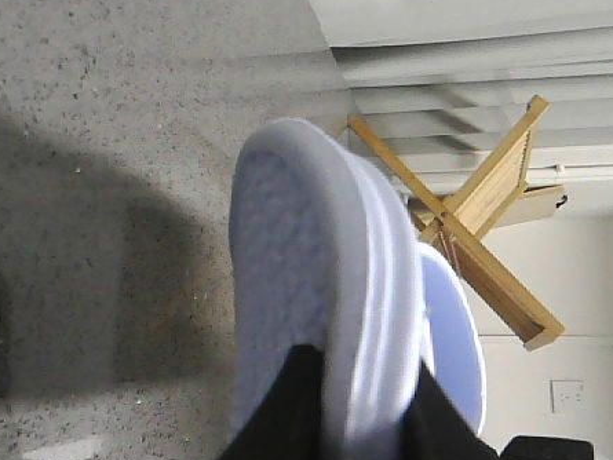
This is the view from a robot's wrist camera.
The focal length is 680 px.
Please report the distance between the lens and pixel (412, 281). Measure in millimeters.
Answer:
98 millimeters
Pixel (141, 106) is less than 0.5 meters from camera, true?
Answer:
yes
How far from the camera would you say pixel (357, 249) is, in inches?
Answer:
3.9 inches
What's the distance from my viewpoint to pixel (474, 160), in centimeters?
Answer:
138.6 centimeters
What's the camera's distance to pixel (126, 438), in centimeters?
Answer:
35.5 centimeters
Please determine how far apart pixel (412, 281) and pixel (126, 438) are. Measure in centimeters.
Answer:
29.4 centimeters
